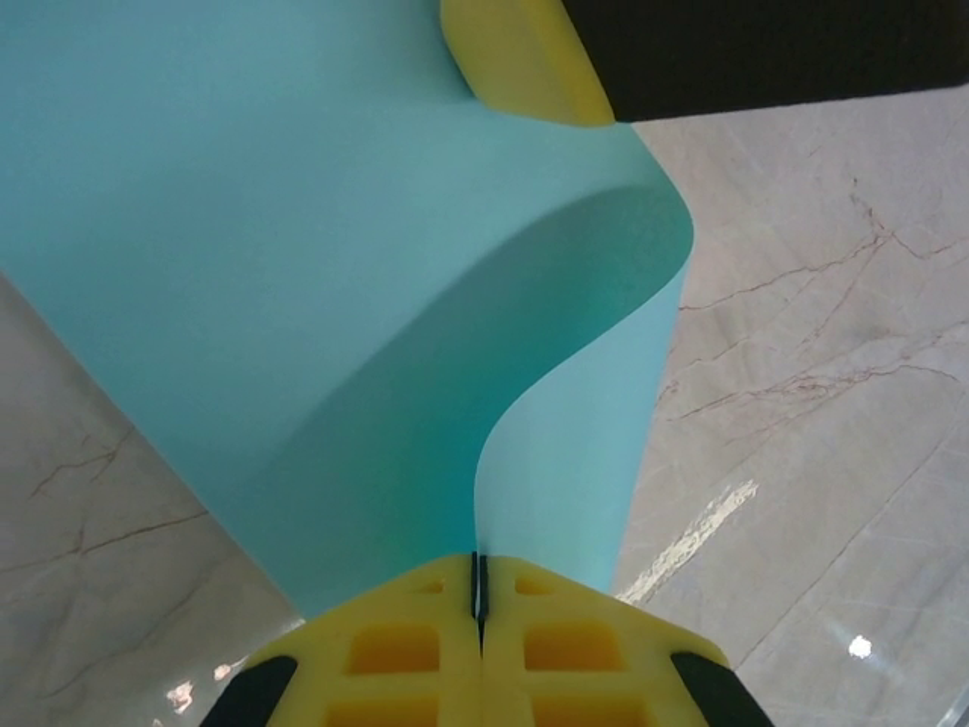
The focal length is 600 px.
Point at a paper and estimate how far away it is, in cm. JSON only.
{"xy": [314, 264], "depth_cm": 8.7}
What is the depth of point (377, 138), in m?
0.087
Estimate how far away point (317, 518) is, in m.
0.094
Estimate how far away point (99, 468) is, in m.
0.085
